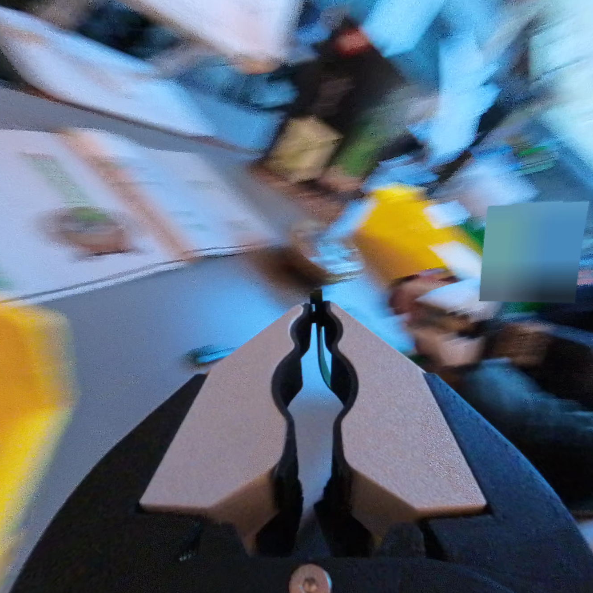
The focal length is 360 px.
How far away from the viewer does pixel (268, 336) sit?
Approximately 0.112 meters

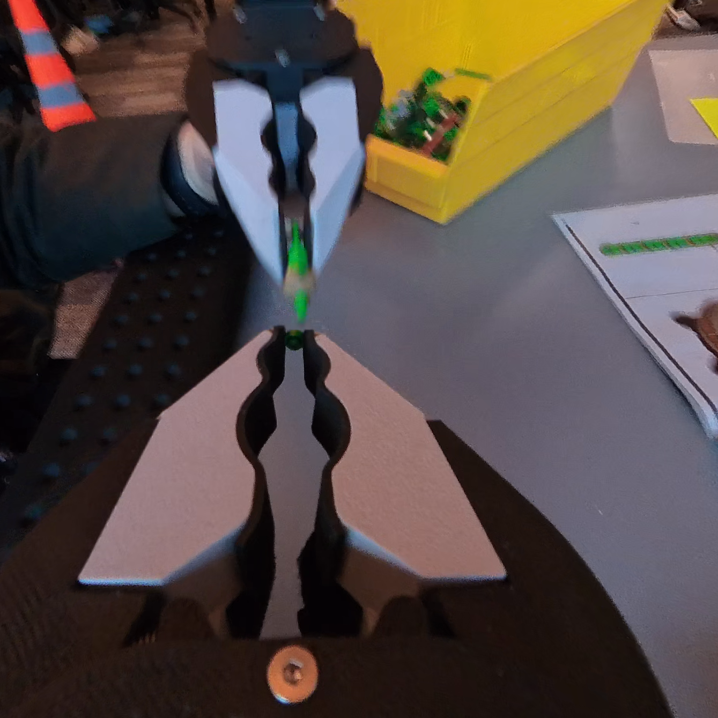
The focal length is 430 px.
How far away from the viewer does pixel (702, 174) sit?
Approximately 0.393 meters

